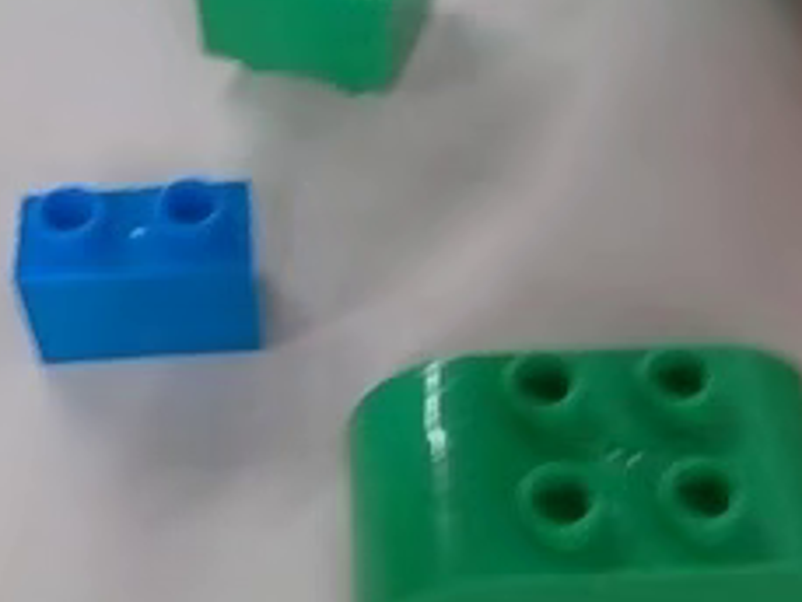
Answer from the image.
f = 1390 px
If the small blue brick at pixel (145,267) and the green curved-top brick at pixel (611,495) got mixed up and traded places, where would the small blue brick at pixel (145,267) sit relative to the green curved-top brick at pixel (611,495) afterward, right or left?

right

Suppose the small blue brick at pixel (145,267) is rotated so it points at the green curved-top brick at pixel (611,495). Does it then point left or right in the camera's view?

right

